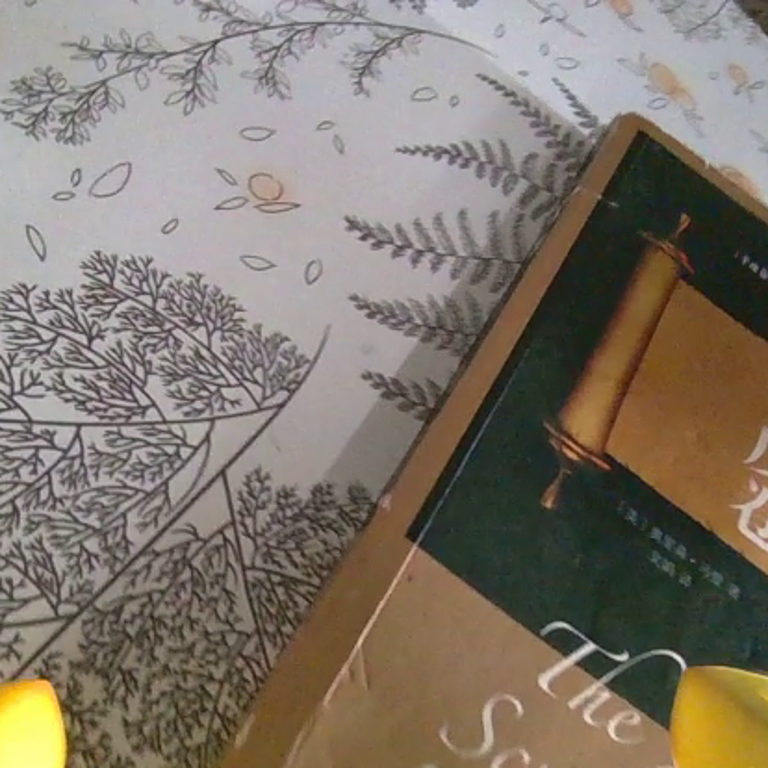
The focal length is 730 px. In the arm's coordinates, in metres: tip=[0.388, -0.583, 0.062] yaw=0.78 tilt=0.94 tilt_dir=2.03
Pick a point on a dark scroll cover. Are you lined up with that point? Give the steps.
Dark scroll cover: pixel (718, 464)
Where the gripper would land if lowered straight down: (316, 720)
Error right in the image: about 0.091 m
Error up in the image: about 0.054 m
Image right, in the arm's axes = (cos(yaw), sin(yaw)) = (cos(0.78), sin(0.78)) = (0.711, 0.703)
Image up, in the arm's axes = (-sin(yaw), cos(yaw)) = (-0.703, 0.711)
Move = error right * image right + error up * image up = 0.091 * (0.711, 0.703) + 0.054 * (-0.703, 0.711) = (0.027, 0.102) m
Goal = tip + move = (0.388, -0.583) + (0.027, 0.102) = (0.415, -0.481) m
Length of the move = sqrt(0.027^2 + 0.102^2) = 0.106 m
Lined up (within 0.02 m)? 0.106 >= 0.02, so no
